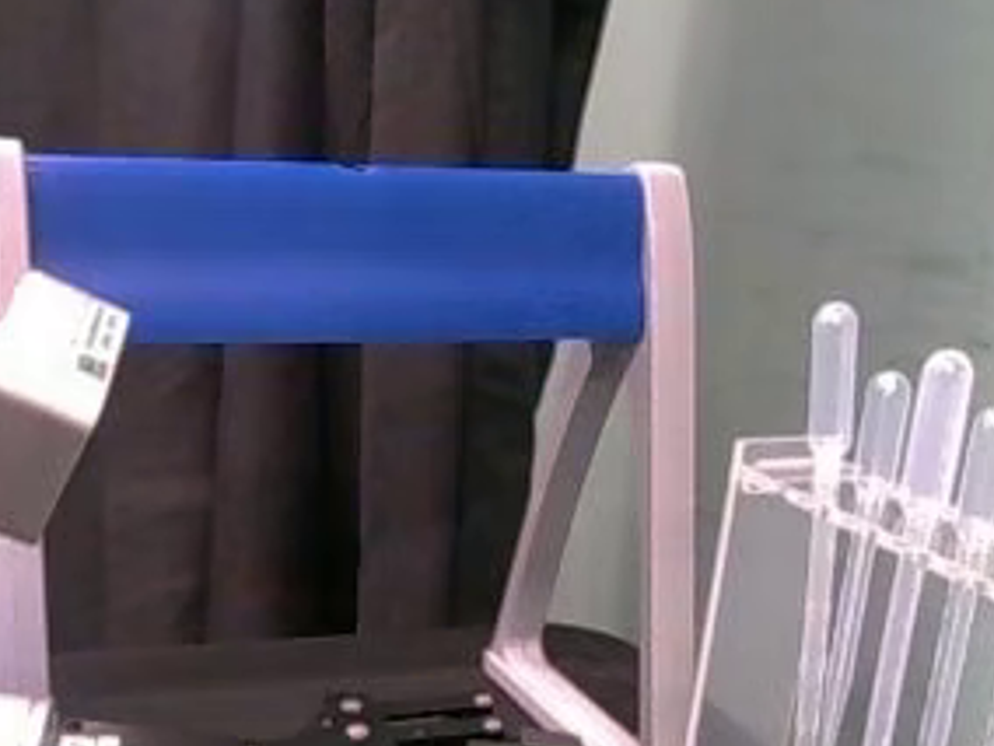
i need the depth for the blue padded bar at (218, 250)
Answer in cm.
52 cm
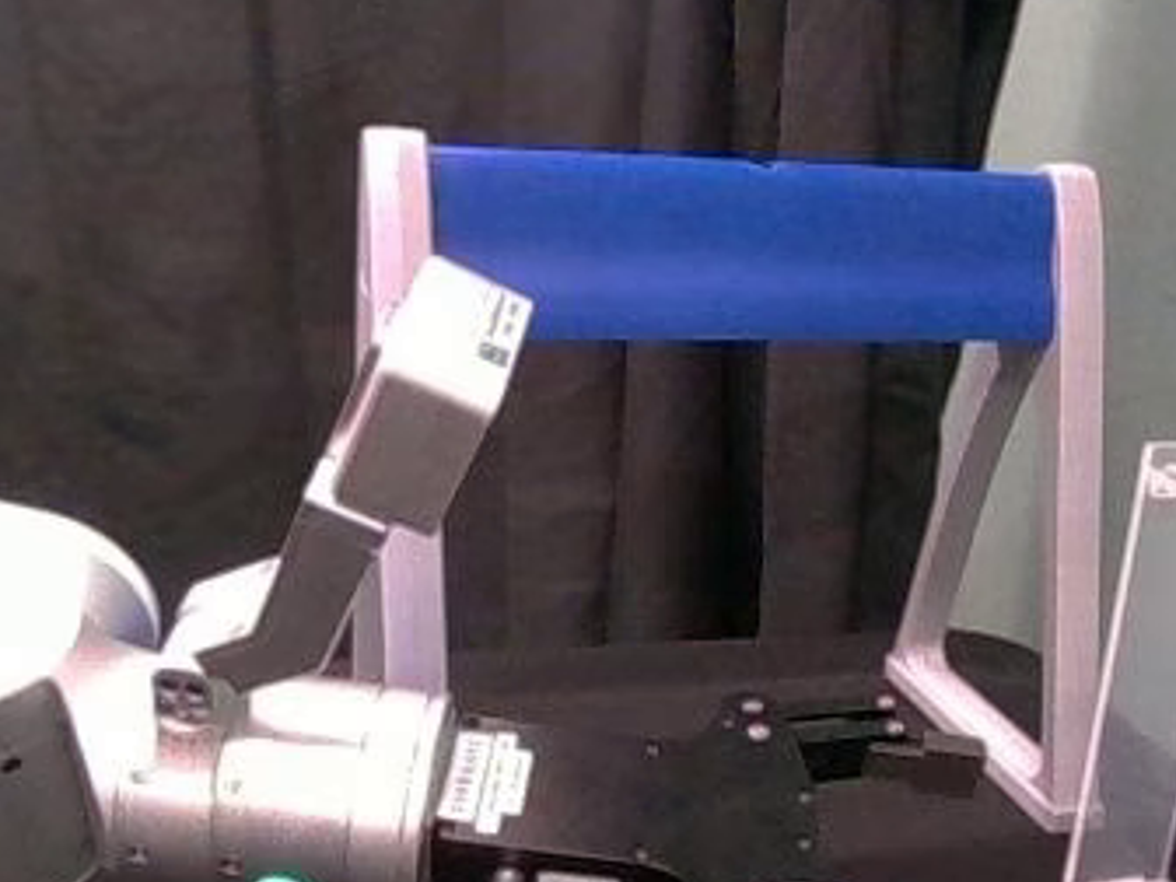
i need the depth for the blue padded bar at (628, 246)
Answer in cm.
51 cm
